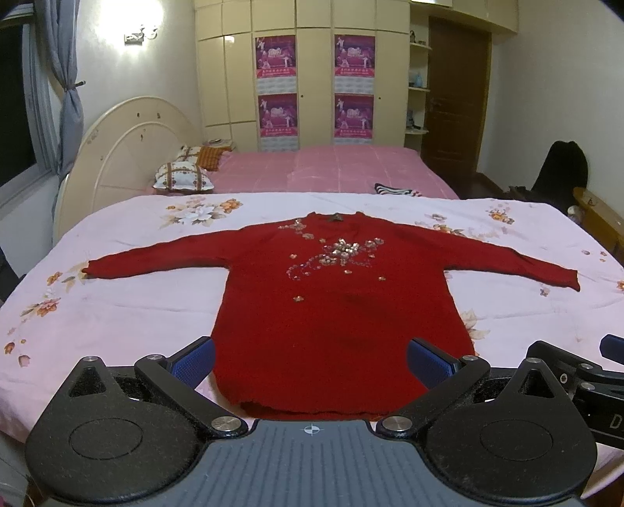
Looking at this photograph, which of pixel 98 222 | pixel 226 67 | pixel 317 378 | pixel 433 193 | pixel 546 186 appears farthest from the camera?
pixel 226 67

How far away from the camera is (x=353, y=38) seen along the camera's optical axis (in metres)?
2.069

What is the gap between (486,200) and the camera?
0.835 metres

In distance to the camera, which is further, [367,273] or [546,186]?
[546,186]

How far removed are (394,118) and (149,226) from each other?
2.634 meters

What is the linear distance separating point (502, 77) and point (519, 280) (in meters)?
3.478

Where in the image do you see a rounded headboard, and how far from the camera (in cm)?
[129, 156], 143.8 cm

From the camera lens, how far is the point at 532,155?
2229 mm

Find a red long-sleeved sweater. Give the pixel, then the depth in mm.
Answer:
[332,296], 506 mm

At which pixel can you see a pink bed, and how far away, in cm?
(332, 168), 173.5 cm

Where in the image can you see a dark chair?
(562,172)

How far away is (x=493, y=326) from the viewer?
0.440 meters

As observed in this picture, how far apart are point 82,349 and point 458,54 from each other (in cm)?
392.0

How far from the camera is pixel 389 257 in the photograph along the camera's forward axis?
598mm

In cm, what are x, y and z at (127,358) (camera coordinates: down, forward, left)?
(14.1, 38.5, 29.8)

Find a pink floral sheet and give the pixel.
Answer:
(137,296)

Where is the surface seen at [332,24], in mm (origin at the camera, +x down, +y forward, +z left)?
(-2276, 1981, -175)

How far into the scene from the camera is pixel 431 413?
2.57 inches

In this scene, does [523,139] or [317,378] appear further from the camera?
[523,139]

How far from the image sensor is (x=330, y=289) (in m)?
0.522

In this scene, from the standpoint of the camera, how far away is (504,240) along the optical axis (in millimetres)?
662

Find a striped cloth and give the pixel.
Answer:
[396, 190]

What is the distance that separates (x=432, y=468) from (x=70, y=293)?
730mm
